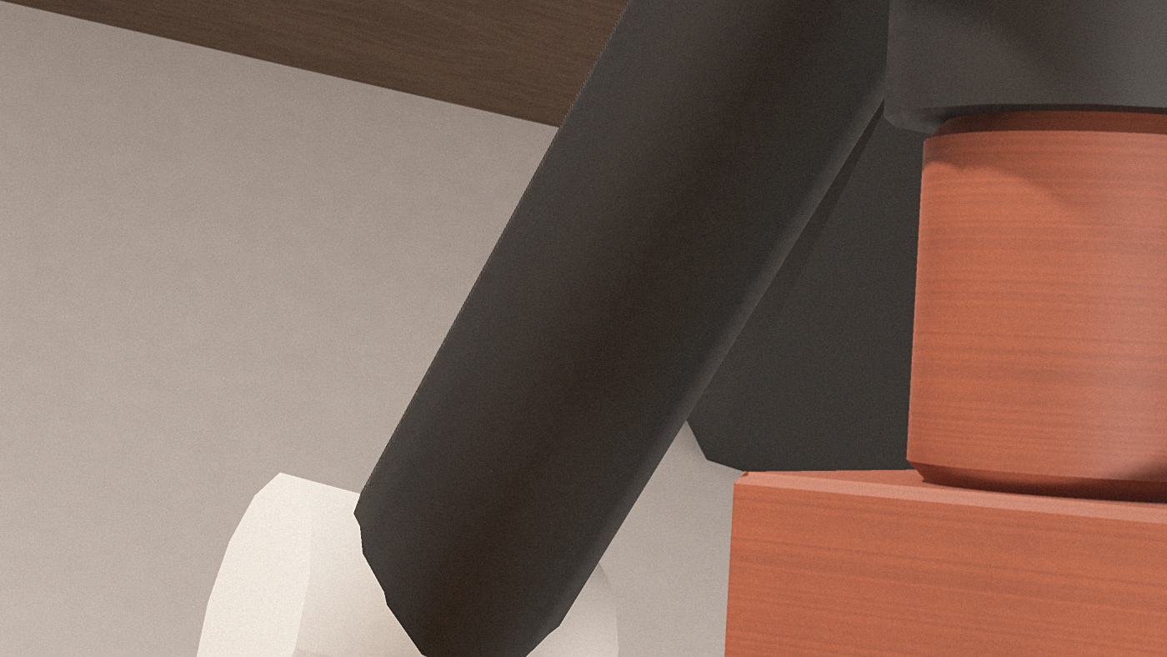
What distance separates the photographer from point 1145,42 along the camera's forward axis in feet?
1.033

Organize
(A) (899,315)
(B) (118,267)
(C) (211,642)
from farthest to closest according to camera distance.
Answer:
(A) (899,315) > (B) (118,267) > (C) (211,642)

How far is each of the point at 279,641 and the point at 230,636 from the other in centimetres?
4.1

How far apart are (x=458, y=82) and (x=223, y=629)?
11.445 ft

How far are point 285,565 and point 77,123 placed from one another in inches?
107.62

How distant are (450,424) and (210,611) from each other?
11.9 centimetres

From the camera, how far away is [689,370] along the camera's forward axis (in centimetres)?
58.1

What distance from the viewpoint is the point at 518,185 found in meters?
3.871

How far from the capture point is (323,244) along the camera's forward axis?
3260 millimetres

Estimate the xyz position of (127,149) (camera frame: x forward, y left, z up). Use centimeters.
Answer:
(326.1, 61.6, 24.1)

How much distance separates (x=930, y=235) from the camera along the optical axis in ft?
1.115

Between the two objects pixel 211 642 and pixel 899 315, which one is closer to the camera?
pixel 211 642

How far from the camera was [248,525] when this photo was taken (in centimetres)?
66.2

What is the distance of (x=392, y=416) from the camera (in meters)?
2.854

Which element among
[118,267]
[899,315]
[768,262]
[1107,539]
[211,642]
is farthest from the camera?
[899,315]

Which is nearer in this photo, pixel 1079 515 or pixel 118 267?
pixel 1079 515

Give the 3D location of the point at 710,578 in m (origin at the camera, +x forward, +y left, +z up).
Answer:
(2.833, -0.149, -0.293)

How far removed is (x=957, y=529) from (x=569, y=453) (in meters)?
0.266

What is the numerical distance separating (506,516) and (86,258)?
2362mm

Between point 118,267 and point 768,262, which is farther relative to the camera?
point 118,267

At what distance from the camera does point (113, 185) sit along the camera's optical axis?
3125 millimetres

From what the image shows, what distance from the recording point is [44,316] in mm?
2690

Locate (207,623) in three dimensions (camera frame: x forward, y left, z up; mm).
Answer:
(672, 105, -82)
